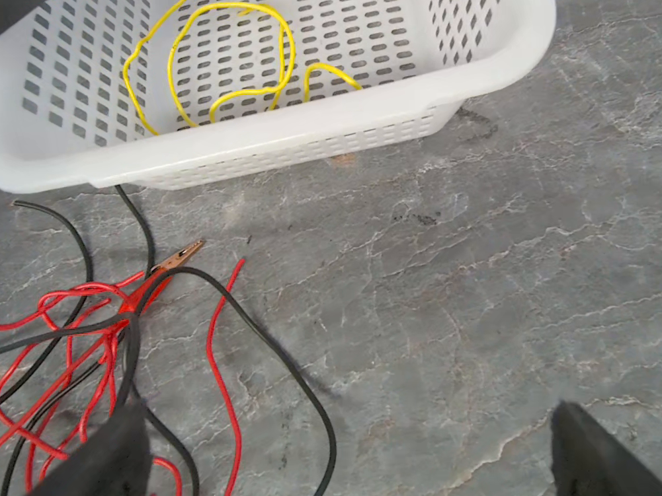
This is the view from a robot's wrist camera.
**If I drew a straight line from point (124, 440) to point (192, 175), how long would it be?
Options: 413 mm | 194 mm | 879 mm | 1873 mm**
194 mm

**quick q: point (192, 175) farther from cam than point (63, 249)?
Options: Yes | No**
No

**Report the depth value at point (229, 457).
Options: 144 mm | 47 mm | 252 mm | 82 mm**
252 mm

